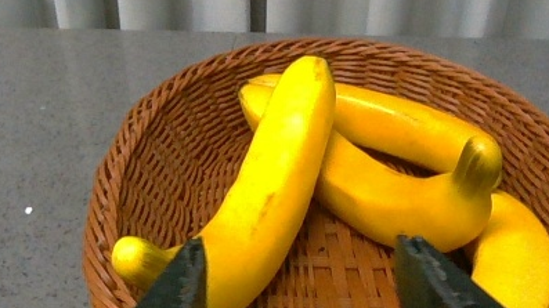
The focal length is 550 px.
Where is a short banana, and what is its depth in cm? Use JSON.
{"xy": [416, 133], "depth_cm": 36.0}
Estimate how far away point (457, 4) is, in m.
0.647
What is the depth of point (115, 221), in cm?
25.7
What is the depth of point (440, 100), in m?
0.398
